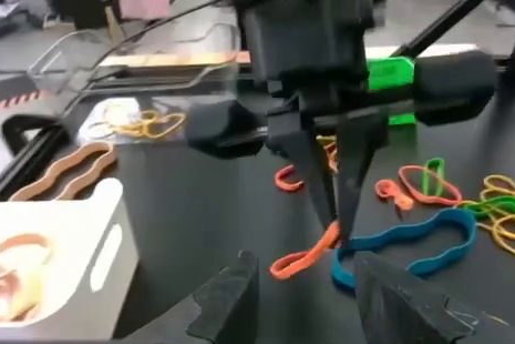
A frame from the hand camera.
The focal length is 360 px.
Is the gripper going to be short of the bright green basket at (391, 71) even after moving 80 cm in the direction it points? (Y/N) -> N
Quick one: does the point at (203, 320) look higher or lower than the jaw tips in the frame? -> lower
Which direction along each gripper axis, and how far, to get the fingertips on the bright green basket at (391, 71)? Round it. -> right: 14 cm, up: 6 cm, forward: 39 cm
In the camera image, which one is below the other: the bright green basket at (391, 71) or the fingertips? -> the fingertips
